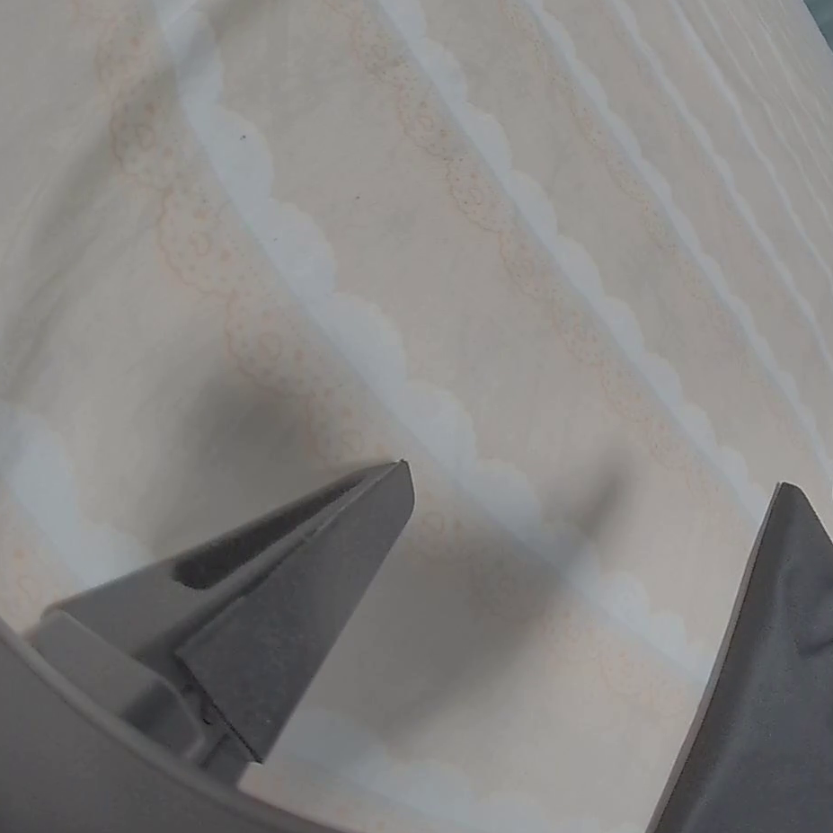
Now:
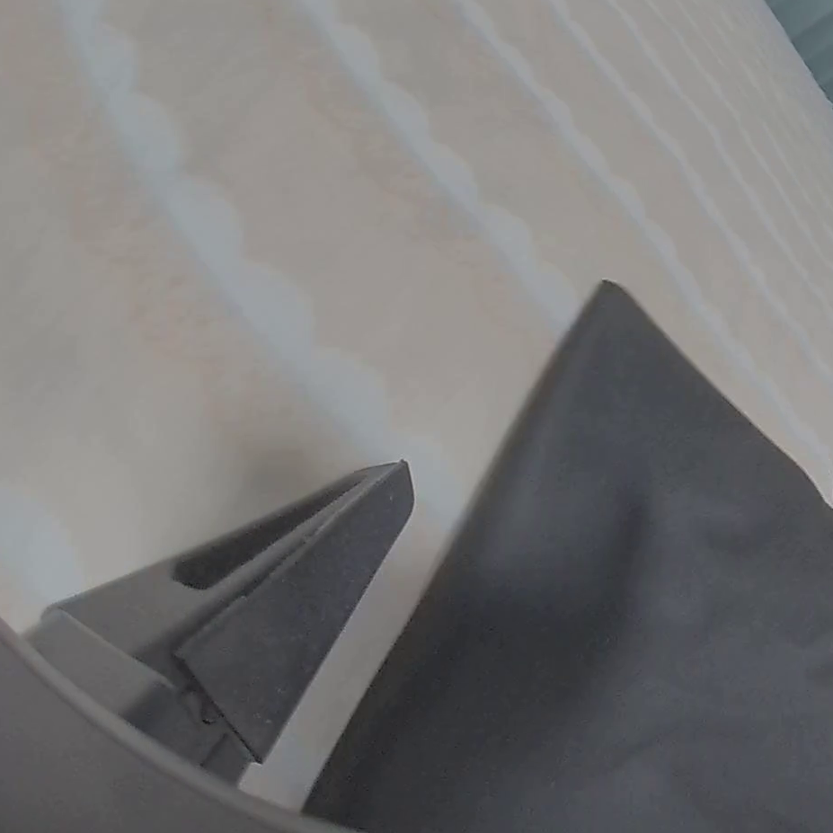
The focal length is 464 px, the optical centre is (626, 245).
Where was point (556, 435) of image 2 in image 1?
[772, 624]
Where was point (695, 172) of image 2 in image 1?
[819, 333]
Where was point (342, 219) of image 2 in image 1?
[648, 515]
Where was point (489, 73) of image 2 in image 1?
[702, 308]
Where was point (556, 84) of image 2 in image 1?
[739, 292]
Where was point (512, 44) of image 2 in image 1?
[710, 261]
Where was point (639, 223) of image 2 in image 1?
[794, 412]
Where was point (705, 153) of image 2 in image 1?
[823, 304]
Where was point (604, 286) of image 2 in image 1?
[785, 491]
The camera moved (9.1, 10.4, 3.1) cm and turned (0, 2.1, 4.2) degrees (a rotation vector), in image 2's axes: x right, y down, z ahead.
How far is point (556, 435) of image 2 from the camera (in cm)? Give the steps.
In image 1: (772, 624)
Lens distortion: too large to triangulate
Estimated depth ≈ 13.6 cm
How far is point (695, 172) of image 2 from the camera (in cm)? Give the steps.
In image 1: (819, 333)
Lens distortion: too large to triangulate
Estimated depth ≈ 30.5 cm
